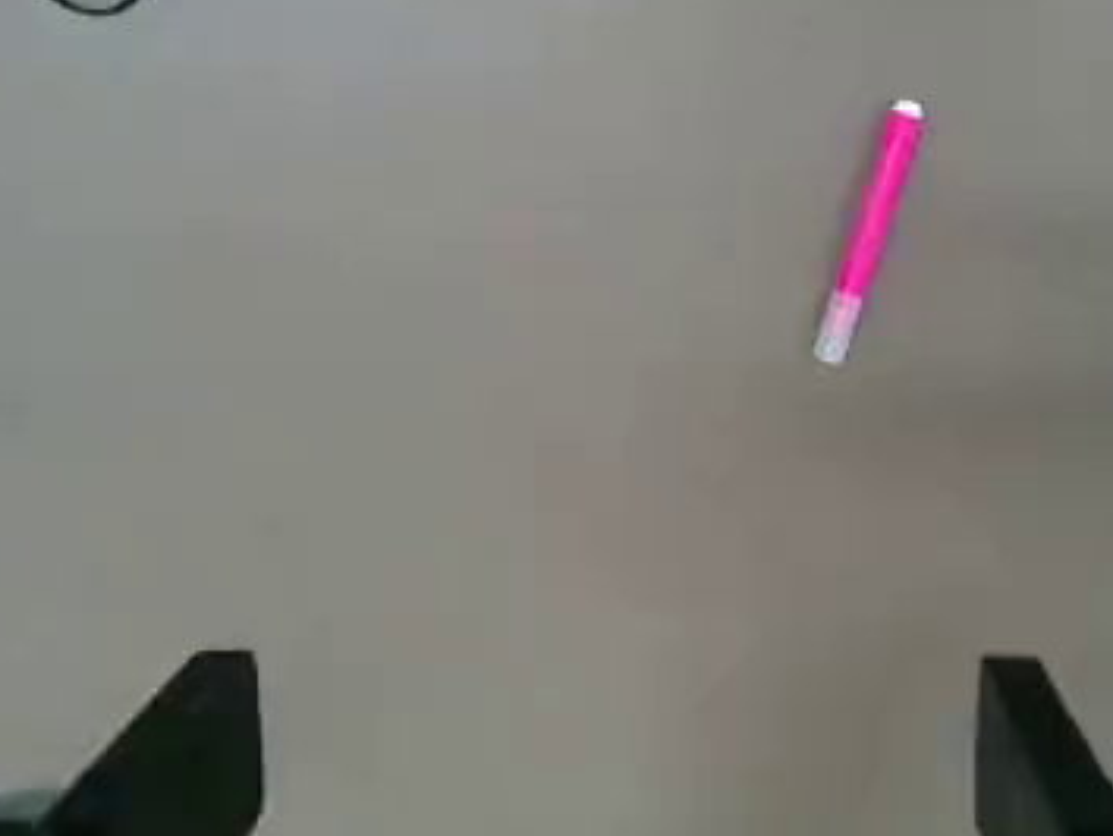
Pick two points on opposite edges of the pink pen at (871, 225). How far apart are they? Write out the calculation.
Real span ≈ 13.3 cm
Edge pixels: (828, 361), (912, 101)
Apparent span = √((912 − 828)² + (361 − 101)²) = 273 px
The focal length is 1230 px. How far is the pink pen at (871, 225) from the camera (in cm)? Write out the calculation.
Depth = focal length × real span ÷ apparent span = 1230 × 13.3 ÷ 273 = 59.9 cm
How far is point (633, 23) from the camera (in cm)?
58.8
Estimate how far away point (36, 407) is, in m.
0.631
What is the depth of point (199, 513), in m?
0.638
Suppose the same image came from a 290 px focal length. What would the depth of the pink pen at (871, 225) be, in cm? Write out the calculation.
Depth = focal length × real span ÷ apparent span = 290 × 13.3 ÷ 273 = 14.1 cm
